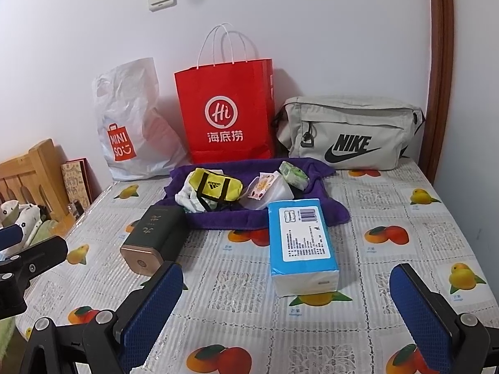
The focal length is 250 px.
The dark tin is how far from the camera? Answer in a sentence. That's 357 mm.
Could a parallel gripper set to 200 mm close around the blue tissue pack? Yes.
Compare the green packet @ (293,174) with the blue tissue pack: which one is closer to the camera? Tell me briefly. the blue tissue pack
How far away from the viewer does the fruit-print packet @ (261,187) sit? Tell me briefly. Roughly 514 mm from the viewpoint.
